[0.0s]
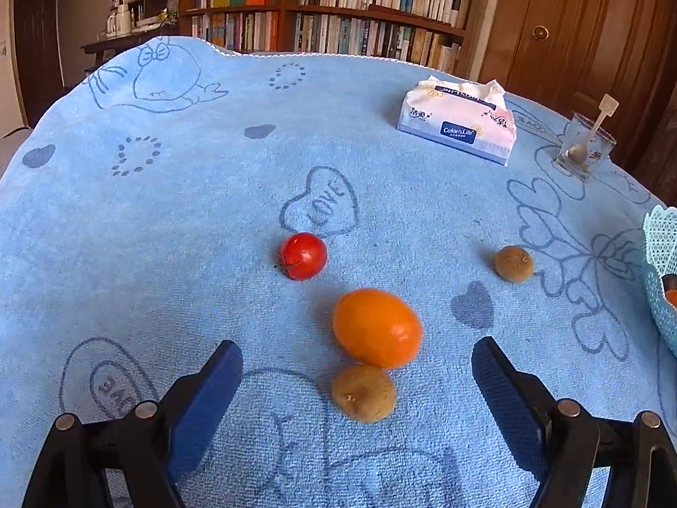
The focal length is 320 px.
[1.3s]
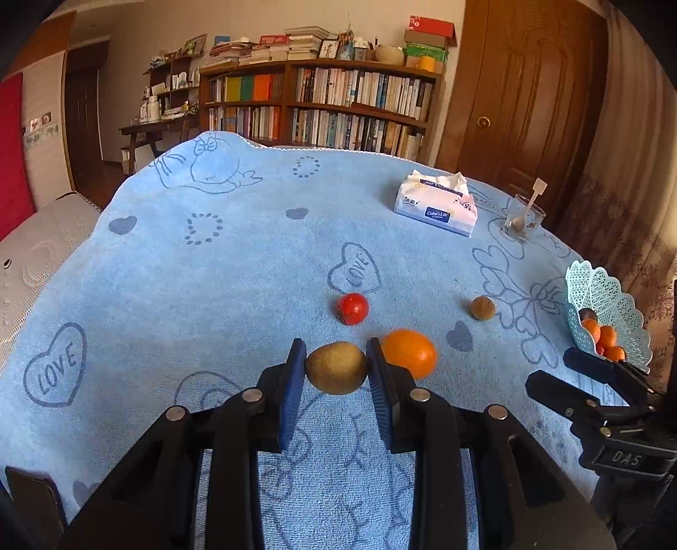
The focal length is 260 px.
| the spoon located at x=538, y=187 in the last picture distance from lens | 38.5cm. |
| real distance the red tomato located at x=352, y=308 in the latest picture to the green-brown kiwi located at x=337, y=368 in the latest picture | 10.6cm. |
